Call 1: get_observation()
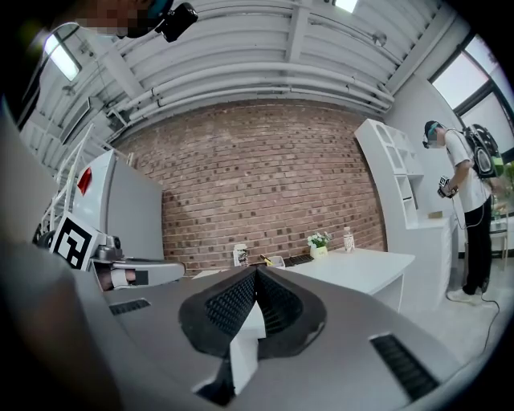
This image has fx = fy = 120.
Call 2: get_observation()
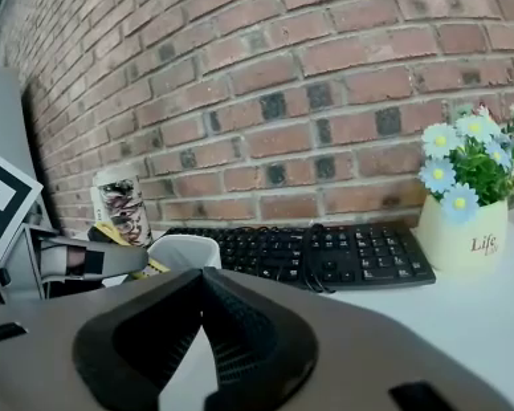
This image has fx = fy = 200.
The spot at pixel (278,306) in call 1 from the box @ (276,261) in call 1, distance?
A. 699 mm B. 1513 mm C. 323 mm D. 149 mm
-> A
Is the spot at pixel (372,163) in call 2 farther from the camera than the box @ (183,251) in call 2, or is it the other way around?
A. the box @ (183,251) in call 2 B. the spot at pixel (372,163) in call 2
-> B
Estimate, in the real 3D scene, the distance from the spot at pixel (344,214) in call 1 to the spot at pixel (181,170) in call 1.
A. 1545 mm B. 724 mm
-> A
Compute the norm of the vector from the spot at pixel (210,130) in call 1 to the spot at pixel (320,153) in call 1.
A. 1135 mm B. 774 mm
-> A
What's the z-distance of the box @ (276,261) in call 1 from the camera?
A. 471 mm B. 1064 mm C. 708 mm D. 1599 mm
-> C
